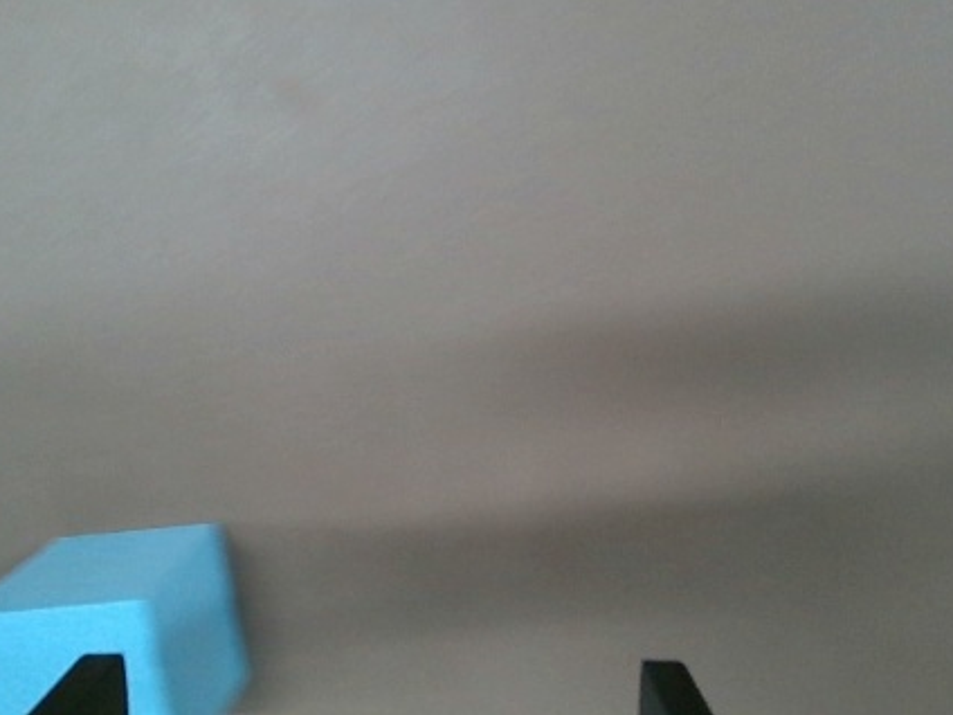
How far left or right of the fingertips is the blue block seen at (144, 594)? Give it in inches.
3.0 left
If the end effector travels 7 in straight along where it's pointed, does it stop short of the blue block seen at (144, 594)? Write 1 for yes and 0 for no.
0
